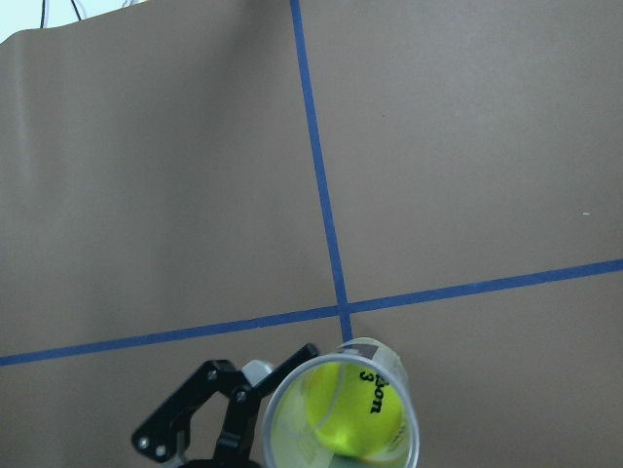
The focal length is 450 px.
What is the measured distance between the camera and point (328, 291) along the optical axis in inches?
17.38

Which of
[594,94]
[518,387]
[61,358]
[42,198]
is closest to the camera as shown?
[518,387]

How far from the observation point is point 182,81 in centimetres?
51.6

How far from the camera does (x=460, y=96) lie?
17.80 inches

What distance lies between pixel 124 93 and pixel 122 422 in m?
0.366

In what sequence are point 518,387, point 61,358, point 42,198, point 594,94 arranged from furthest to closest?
point 42,198 > point 61,358 > point 594,94 > point 518,387

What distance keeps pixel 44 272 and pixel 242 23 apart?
361 millimetres

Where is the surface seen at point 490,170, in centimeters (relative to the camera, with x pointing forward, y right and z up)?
(43.3, 17.2, 6.0)

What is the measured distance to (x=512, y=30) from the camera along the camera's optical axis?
1.492 ft

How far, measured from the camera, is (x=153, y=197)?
0.497m

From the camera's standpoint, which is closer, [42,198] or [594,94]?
[594,94]

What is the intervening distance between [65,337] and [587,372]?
515 millimetres

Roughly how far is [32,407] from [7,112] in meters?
0.354

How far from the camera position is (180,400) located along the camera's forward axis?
23.5 centimetres

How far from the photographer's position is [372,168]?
0.456 m

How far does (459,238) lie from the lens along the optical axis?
0.427 metres

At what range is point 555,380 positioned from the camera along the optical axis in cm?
39.0

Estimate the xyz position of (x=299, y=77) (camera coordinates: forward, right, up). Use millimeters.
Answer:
(489, -13, 169)

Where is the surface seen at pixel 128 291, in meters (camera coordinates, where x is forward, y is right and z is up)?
(0.482, -0.196, -0.063)

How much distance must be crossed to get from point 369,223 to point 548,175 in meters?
0.173

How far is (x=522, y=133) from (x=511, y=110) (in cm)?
2.5

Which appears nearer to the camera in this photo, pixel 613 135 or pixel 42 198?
pixel 613 135

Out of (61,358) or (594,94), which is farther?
(61,358)
